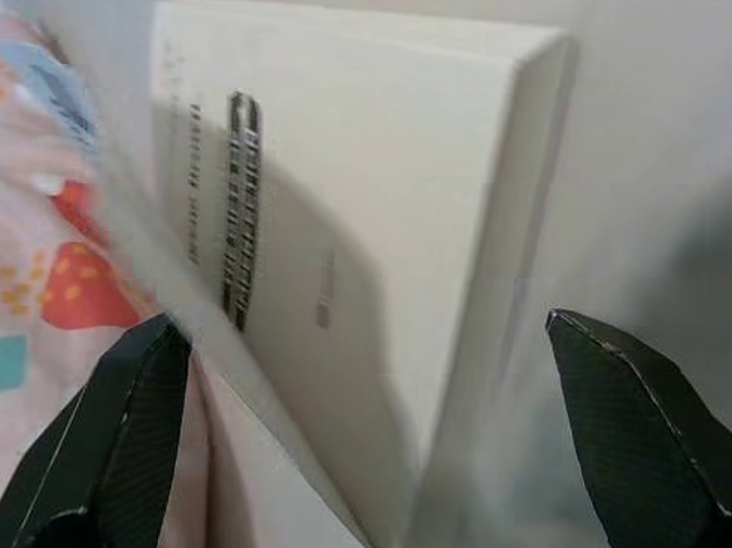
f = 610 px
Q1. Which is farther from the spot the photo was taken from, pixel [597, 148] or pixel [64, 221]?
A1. The farther one is pixel [64, 221].

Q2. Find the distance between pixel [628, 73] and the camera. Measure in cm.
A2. Its depth is about 9.0 centimeters.

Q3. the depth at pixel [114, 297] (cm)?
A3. About 32.1 centimeters from the camera.

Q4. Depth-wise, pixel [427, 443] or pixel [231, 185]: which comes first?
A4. Pretty sure it's pixel [427, 443].

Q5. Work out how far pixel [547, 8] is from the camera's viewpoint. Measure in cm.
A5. Approximately 9.6 centimeters.

